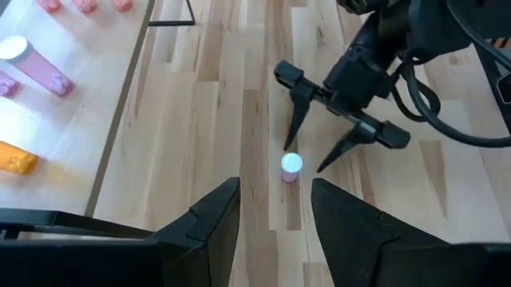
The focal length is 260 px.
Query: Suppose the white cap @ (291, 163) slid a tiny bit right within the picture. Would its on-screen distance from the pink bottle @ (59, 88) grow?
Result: yes
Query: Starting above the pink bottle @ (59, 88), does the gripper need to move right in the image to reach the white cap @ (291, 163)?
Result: yes
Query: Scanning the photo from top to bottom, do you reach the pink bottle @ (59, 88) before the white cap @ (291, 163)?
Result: yes
